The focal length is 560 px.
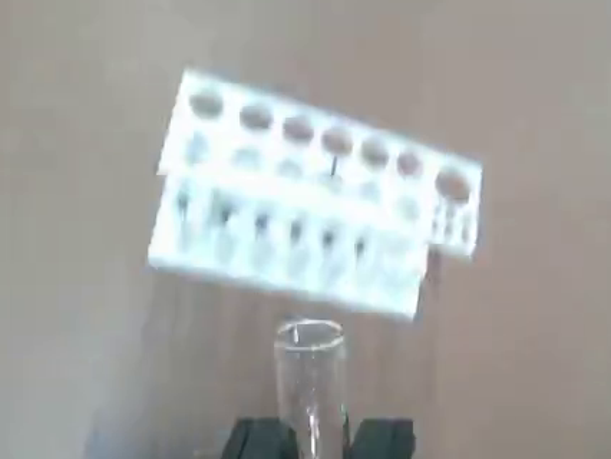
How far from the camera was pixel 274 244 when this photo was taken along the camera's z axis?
0.446 meters

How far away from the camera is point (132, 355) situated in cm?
39.3

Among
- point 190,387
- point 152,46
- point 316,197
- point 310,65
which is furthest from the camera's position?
point 310,65

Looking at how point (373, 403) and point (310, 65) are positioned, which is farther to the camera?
point (310, 65)

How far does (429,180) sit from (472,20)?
30.6 centimetres

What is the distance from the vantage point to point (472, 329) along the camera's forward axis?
47.4 centimetres

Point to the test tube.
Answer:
[313,379]

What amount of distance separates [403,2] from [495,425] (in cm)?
43.2

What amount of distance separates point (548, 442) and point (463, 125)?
312 millimetres

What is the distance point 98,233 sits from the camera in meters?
0.418

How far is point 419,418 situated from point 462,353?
0.231 feet

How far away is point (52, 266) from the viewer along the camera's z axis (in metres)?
0.402

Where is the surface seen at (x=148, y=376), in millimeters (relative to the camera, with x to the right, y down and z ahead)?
(-109, 103, 391)

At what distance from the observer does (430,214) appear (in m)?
0.387

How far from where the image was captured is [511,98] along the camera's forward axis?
587 mm

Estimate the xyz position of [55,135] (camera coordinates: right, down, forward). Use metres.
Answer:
(-0.185, -0.069, 0.436)

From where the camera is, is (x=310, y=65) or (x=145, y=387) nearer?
(x=145, y=387)

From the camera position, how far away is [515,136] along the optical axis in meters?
0.570
